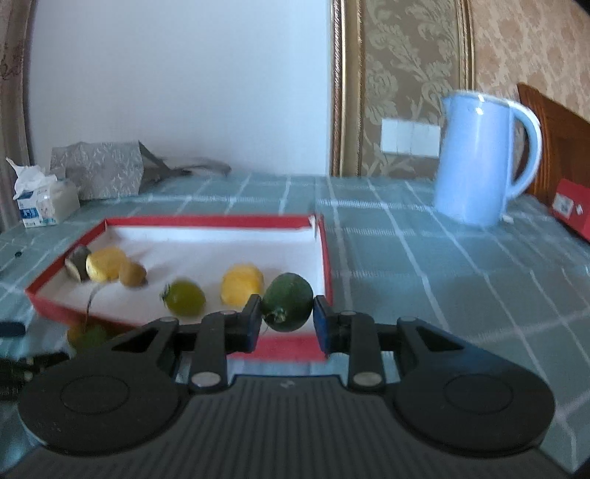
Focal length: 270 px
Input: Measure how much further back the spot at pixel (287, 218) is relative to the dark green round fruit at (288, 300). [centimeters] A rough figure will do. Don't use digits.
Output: Twenty-two centimetres.
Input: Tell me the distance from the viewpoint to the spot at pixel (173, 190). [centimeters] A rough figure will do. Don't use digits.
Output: Fifty-five centimetres.
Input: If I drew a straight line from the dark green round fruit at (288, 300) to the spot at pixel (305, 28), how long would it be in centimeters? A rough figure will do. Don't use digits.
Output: Seventy-eight centimetres.
